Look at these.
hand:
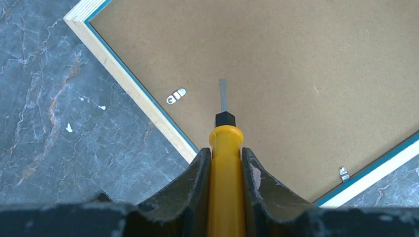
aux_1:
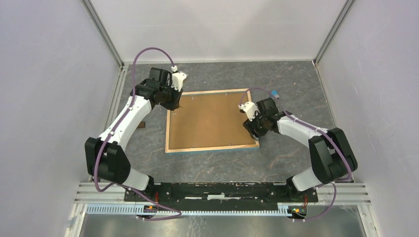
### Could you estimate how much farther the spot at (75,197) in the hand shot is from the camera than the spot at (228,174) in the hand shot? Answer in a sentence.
The spot at (75,197) in the hand shot is farther by 0.216 metres.

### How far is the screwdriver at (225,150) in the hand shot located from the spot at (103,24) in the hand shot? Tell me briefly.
0.214 metres or so.

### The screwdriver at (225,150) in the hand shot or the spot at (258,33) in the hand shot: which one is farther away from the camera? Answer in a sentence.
The spot at (258,33) in the hand shot is farther.

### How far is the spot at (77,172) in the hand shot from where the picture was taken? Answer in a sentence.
Its depth is about 0.331 metres.

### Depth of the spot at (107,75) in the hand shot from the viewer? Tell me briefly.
Depth: 0.302 metres.

